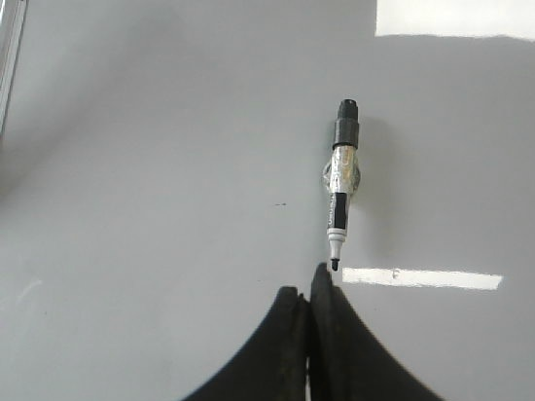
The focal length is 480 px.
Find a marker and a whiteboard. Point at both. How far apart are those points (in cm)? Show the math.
Marker: at (340, 179), depth ≈ 36.4 cm
Whiteboard: at (147, 195), depth ≈ 38.8 cm
Difference across the image ≈ 15.6 cm
Depth difference = 38.8 − 36.4 = 2.4 cm
Total distance = √(difference across the image² + depth difference²) = √(15.6² + 2.4²) = 15.8 cm
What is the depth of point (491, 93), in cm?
40.7
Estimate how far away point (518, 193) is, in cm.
38.6
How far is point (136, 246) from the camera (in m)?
0.379
